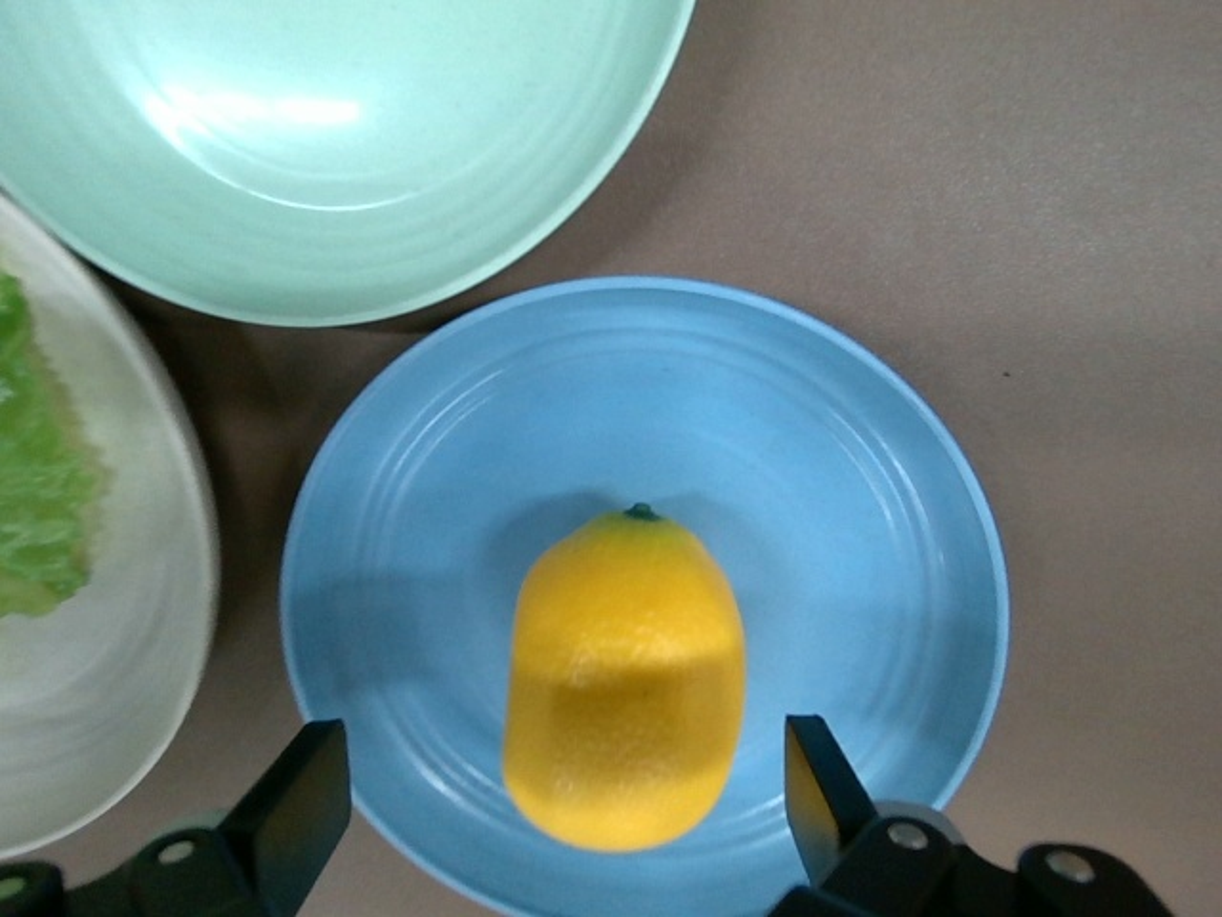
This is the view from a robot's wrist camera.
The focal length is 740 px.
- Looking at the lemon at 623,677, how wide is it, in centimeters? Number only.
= 6
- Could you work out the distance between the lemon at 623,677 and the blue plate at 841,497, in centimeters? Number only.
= 8
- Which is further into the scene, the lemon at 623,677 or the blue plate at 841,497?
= blue plate
